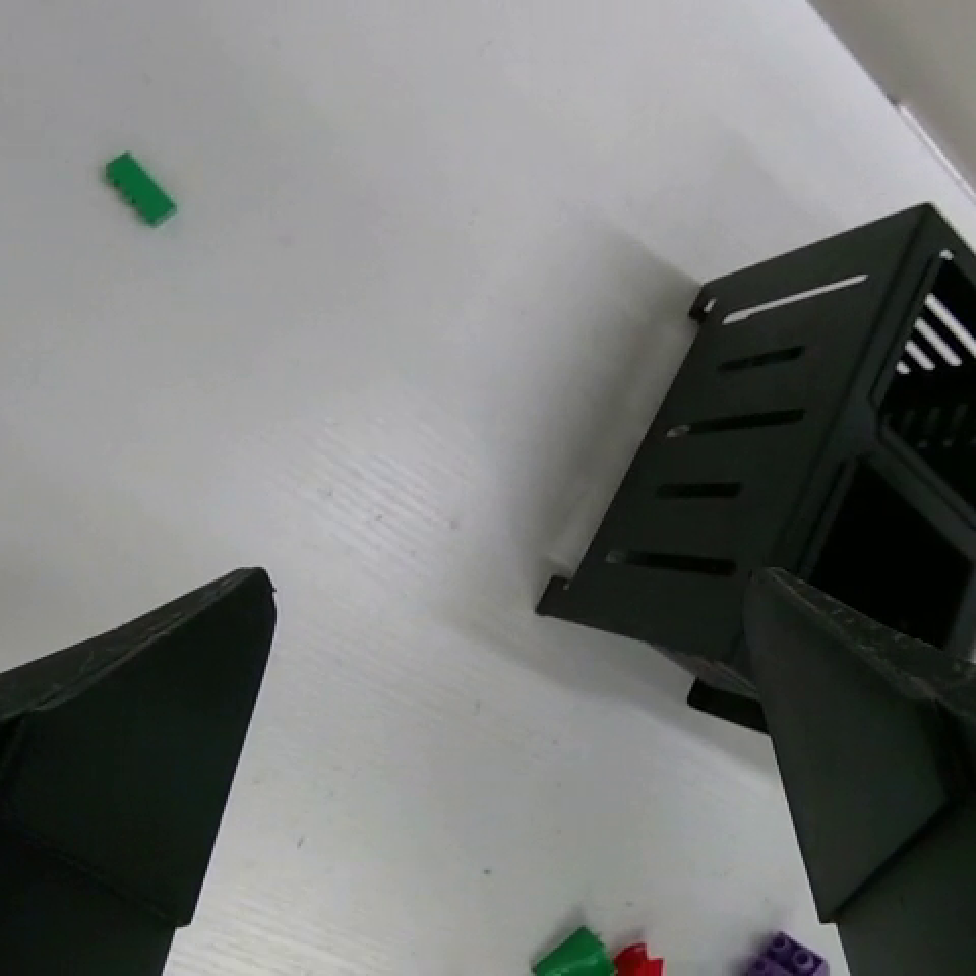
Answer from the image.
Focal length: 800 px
Question: In which horizontal direction in the image should the gripper be moved to increase its clearance from the black bin at pixel (846, 436)?
Answer: Left.

Question: Is the green lego at pixel (125, 173) inside the sphere of radius 13in centered on the gripper fingertips? Answer yes or no.
Answer: Yes.

Question: If the robot picked up the green lego at pixel (125, 173), which way would it have to carry it in the image to reach the black bin at pixel (846, 436), down or up?
Answer: Down.

